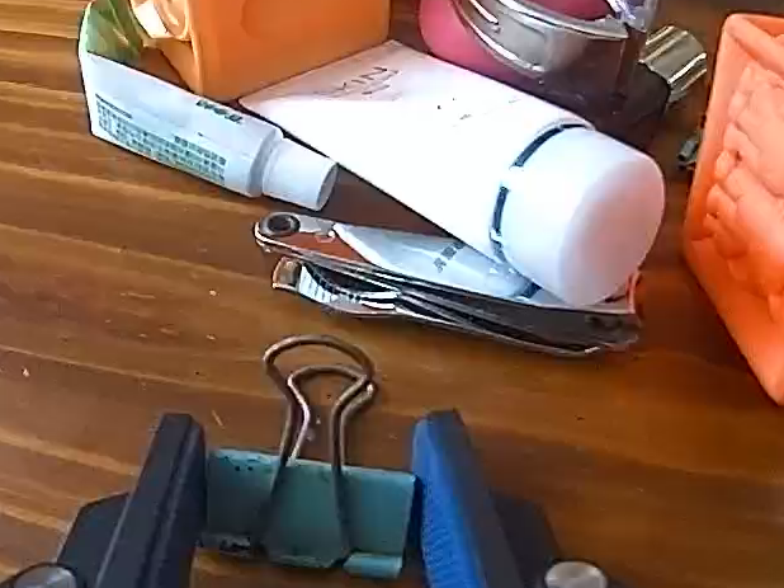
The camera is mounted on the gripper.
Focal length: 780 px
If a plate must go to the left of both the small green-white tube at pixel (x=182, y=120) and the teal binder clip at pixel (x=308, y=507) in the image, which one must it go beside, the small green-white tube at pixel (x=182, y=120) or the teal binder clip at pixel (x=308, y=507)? the small green-white tube
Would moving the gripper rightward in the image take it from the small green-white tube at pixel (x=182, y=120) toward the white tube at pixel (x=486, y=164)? yes
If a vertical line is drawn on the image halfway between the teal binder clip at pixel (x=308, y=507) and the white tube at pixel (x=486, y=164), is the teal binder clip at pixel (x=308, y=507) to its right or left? left
